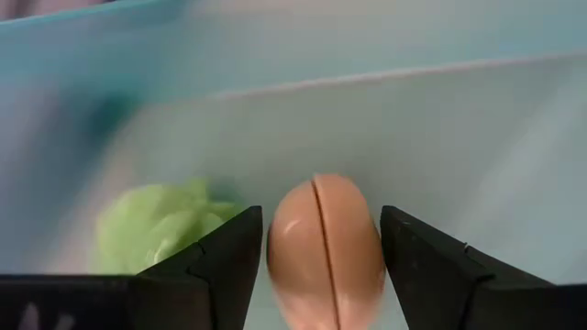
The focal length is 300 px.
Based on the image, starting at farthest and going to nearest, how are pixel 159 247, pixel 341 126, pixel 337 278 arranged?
pixel 341 126 > pixel 159 247 > pixel 337 278

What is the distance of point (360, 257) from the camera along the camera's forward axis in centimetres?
8.1

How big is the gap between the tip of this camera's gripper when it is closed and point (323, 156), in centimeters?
2.7

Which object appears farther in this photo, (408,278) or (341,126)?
(341,126)

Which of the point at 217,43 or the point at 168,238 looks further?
the point at 217,43

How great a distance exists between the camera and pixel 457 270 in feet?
0.205

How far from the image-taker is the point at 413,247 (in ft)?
0.263

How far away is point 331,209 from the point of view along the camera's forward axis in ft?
0.277

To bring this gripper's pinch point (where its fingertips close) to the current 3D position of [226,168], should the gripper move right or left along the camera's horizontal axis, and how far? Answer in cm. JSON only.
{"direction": "left", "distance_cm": 4.1}

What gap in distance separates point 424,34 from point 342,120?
4.4 cm

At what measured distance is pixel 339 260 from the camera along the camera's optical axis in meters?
0.078

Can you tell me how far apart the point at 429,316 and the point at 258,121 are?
0.093 m

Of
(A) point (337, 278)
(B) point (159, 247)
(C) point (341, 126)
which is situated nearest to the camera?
(A) point (337, 278)

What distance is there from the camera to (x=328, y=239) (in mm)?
81

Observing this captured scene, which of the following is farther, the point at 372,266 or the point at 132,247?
the point at 132,247

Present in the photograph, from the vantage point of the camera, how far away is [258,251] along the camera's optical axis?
97 mm

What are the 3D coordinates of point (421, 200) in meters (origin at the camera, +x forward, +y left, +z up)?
(0.116, -0.049, -0.013)

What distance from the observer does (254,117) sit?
12.8 cm

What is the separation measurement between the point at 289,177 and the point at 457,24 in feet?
0.283

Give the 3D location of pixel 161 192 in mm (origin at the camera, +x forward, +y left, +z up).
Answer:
(115, 52, -9)

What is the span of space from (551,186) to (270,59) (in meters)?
0.117

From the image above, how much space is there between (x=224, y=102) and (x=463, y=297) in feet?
0.363

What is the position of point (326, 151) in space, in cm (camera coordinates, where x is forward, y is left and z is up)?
(12.3, -1.2, 0.7)

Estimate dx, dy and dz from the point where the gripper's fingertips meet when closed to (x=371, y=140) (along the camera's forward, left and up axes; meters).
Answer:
(0.009, -0.020, 0.030)

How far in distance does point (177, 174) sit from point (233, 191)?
0.028m

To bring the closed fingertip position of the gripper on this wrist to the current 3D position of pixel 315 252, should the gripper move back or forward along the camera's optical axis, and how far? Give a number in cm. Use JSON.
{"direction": "back", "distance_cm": 3.0}

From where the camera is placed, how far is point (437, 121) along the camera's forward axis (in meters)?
0.114
